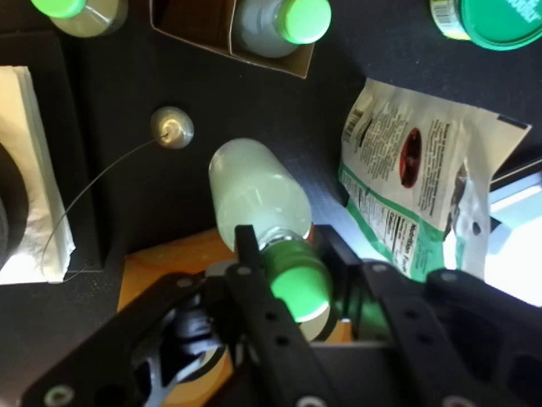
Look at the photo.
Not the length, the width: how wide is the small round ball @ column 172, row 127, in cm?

About 3.8 cm across.

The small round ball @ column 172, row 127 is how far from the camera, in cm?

Estimated at 37.8 cm.

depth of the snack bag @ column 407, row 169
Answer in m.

Depth: 0.305 m.

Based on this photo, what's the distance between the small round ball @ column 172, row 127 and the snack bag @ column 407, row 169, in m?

0.200 m

